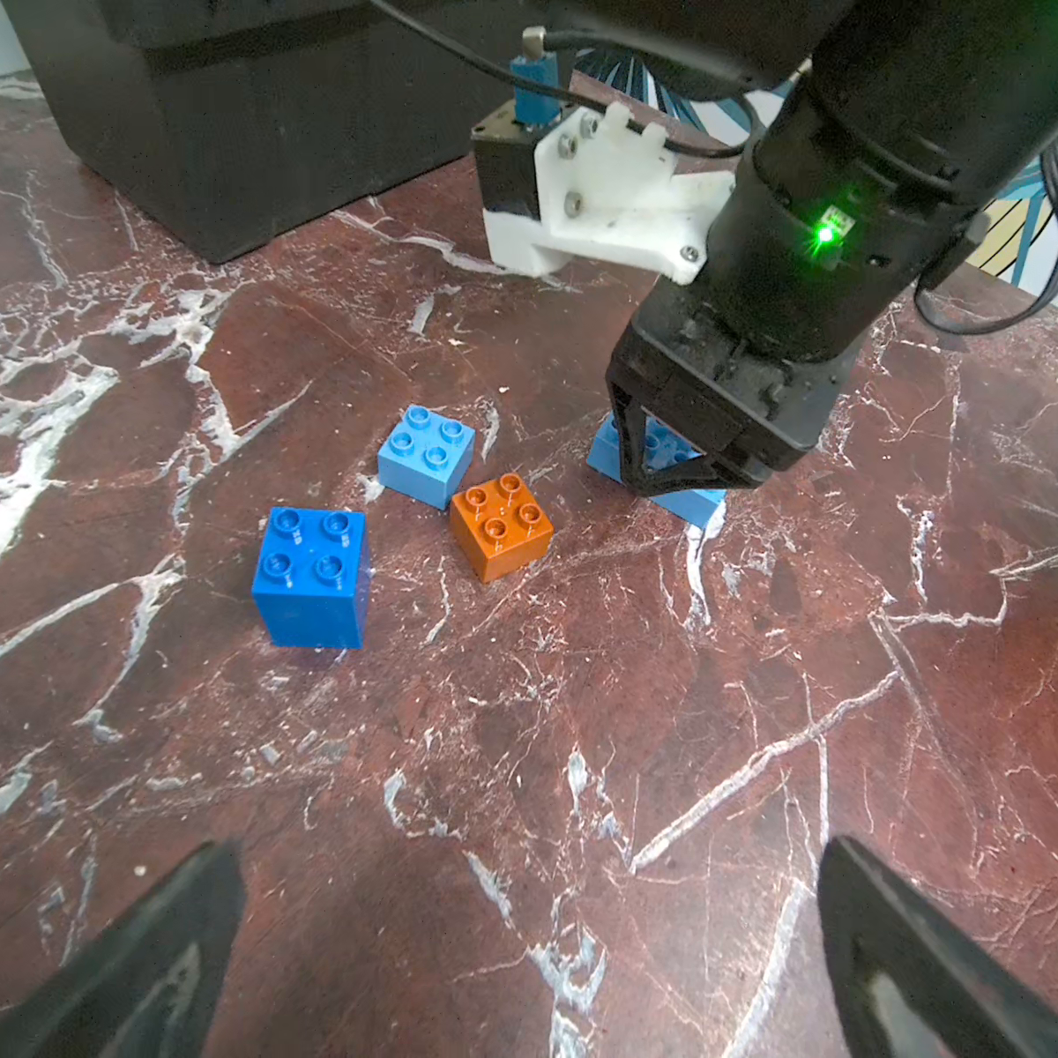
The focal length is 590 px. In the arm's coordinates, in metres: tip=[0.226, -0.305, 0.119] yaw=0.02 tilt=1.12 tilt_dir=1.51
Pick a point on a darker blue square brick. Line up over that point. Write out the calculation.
Darker blue square brick: at (311, 579)
Spot straight below the gripper: (464, 924)
Gap right in the picture ≈ -0.059 m
Gap up in the picture ≈ 0.085 m
Picture right, in the arm's axes = (cos(yaw), sin(yaw)) = (cos(0.02), sin(0.02)) = (1.000, 0.020)
Picture up, in the arm's axes = (-sin(yaw), cos(yaw)) = (-0.020, 1.000)
Move = gap right * picture right + gap up * picture up = -0.059 * (1.000, 0.020) + 0.085 * (-0.020, 1.000) = (-0.061, 0.084) m
Target = tip + move = (0.226, -0.305) + (-0.061, 0.084) = (0.165, -0.221) m
Distance to move = sqrt((-0.061)^2 + 0.084^2) = 0.104 m
Lined up before the move (within 0.02 m)? 0.104 >= 0.02, so no
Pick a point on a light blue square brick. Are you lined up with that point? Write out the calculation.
Light blue square brick: at (426, 451)
Spot straight below the gripper: (464, 924)
Gap right in the picture ≈ -0.028 m
Gap up in the picture ≈ 0.157 m
Picture right, in the arm's axes = (cos(yaw), sin(yaw)) = (cos(0.02), sin(0.02)) = (1.000, 0.020)
Picture up, in the arm's axes = (-sin(yaw), cos(yaw)) = (-0.020, 1.000)
Move = gap right * picture right + gap up * picture up = -0.028 * (1.000, 0.020) + 0.157 * (-0.020, 1.000) = (-0.031, 0.156) m
Target = tip + move = (0.226, -0.305) + (-0.031, 0.156) = (0.195, -0.149) m
Distance to move = sqrt((-0.031)^2 + 0.156^2) = 0.159 m
Lined up (within 0.02 m)? 0.159 >= 0.02, so no
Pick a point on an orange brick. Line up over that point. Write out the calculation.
Orange brick: at (501, 522)
Spot straight below the gripper: (464, 924)
Gap right in the picture ≈ 0.005 m
Gap up in the picture ≈ 0.126 m
Picture right, in the arm's axes = (cos(yaw), sin(yaw)) = (cos(0.02), sin(0.02)) = (1.000, 0.020)
Picture up, in the arm's axes = (-sin(yaw), cos(yaw)) = (-0.020, 1.000)
Move = gap right * picture right + gap up * picture up = 0.005 * (1.000, 0.020) + 0.126 * (-0.020, 1.000) = (0.002, 0.126) m
Target = tip + move = (0.226, -0.305) + (0.002, 0.126) = (0.228, -0.179) m
Distance to move = sqrt(0.002^2 + 0.126^2) = 0.126 m
Lined up before the move (within 0.02 m)? 0.126 >= 0.02, so no
